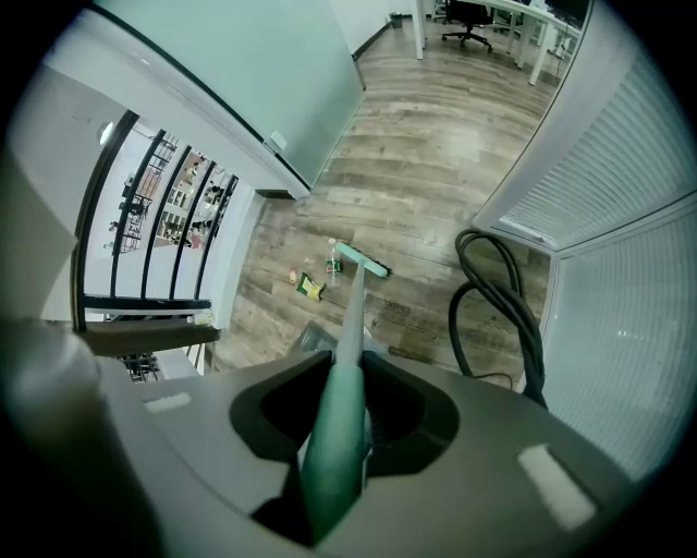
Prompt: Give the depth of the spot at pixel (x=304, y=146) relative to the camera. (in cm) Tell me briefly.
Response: The depth of the spot at pixel (x=304, y=146) is 75.7 cm.

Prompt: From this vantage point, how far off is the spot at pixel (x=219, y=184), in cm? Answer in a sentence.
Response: From the viewpoint of this photo, the spot at pixel (x=219, y=184) is 86.1 cm away.

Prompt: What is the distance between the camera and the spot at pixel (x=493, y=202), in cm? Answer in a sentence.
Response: Seen from the camera, the spot at pixel (x=493, y=202) lies at a depth of 45.5 cm.

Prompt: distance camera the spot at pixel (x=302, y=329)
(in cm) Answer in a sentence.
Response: Measured from the camera, the spot at pixel (x=302, y=329) is 87.3 cm away.

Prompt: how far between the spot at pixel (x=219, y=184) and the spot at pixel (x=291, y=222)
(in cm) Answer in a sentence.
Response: The actual distance between the spot at pixel (x=219, y=184) and the spot at pixel (x=291, y=222) is close to 59.6 cm.

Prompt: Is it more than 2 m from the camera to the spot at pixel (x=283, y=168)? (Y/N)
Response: N

